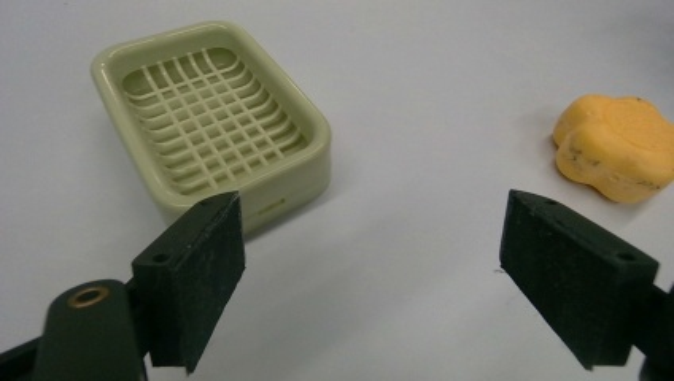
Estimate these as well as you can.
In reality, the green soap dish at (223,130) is 8.4 cm wide.
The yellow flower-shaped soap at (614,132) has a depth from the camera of 17.8 cm.
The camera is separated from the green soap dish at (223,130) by 17.7 cm.
